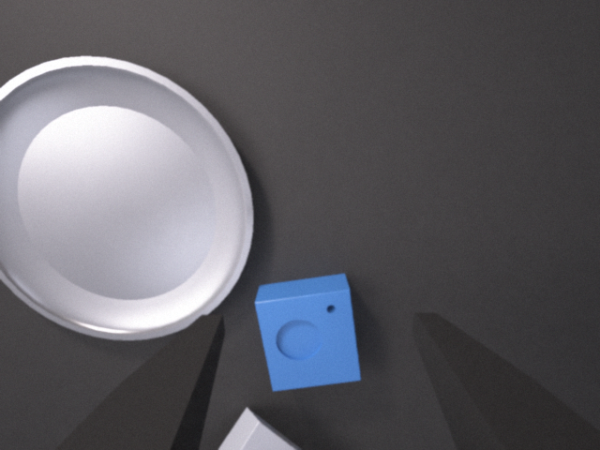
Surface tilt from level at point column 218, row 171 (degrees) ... 17
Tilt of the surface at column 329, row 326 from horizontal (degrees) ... 0
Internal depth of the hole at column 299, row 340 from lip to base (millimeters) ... 3
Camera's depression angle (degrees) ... 75
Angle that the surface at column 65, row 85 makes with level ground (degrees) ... 21
